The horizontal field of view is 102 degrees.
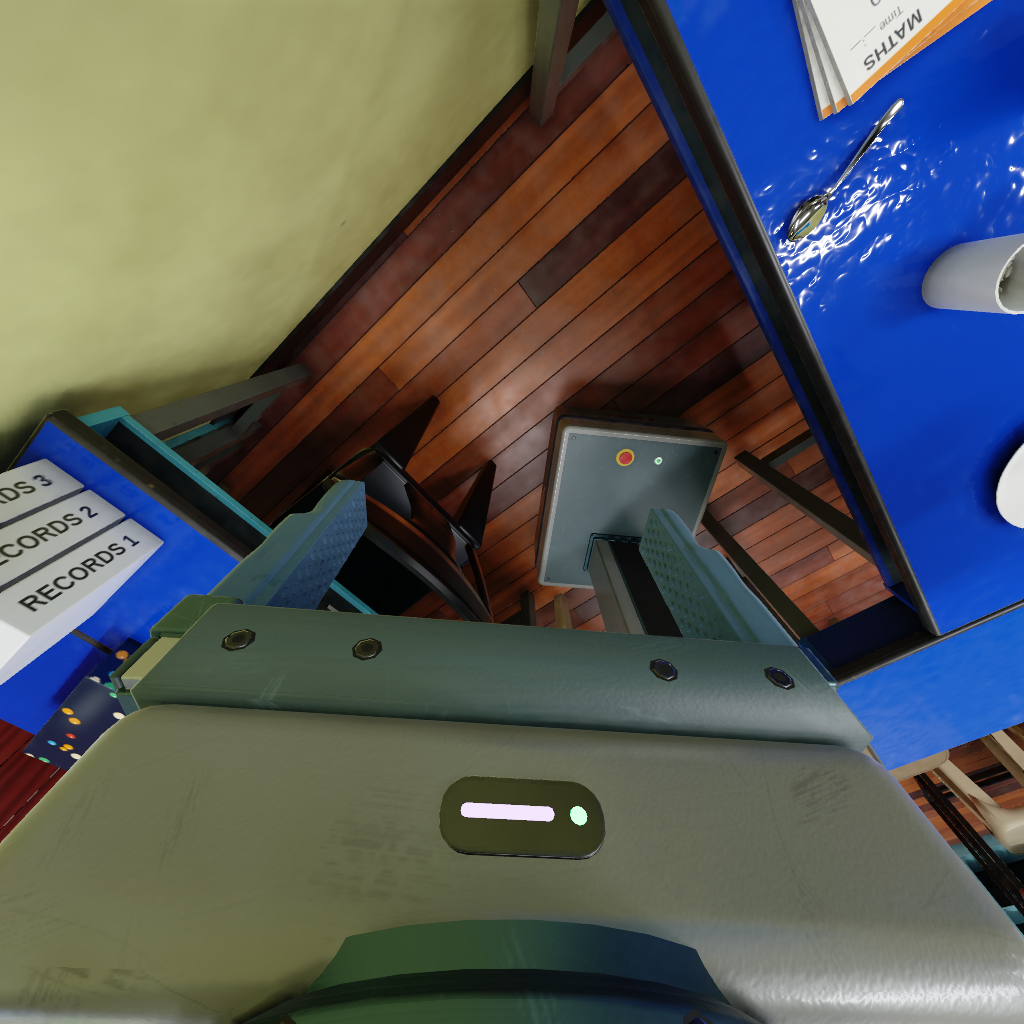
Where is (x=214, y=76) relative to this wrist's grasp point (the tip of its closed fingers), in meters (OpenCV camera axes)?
(-0.265, -0.393, 0.204)

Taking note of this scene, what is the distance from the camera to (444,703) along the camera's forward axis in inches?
2.39

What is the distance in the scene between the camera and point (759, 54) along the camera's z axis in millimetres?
383

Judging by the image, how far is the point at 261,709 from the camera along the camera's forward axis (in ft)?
0.19

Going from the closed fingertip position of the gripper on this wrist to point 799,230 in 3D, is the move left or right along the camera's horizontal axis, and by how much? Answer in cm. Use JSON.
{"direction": "right", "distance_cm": 31.3}

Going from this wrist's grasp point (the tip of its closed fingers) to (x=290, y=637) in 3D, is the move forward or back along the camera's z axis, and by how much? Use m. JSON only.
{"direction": "back", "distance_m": 0.095}

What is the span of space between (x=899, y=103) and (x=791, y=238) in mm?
131

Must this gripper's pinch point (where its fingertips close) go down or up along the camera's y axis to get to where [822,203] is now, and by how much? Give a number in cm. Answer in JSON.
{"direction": "up", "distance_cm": 32.5}

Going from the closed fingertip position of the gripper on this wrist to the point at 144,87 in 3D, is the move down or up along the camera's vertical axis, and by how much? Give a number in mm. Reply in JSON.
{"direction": "up", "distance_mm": 346}

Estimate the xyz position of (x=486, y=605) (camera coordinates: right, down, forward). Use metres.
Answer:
(-0.047, 0.173, 0.759)

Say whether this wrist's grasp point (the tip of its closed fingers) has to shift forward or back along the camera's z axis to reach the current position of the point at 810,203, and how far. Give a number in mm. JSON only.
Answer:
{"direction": "forward", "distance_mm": 267}

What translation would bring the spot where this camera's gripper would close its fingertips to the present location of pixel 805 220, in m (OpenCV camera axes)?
(0.317, -0.315, 0.277)

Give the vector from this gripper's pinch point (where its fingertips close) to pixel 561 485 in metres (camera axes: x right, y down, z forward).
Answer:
(0.137, -0.074, 0.956)

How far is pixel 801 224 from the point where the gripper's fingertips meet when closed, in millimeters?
523

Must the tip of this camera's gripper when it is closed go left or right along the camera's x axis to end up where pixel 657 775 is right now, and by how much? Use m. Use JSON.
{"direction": "right", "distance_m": 0.021}

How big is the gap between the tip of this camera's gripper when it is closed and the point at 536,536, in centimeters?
124.7

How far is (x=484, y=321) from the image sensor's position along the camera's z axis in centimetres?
116.7

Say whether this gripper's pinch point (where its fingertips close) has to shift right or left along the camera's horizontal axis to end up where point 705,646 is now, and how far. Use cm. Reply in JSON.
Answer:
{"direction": "right", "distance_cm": 3.8}
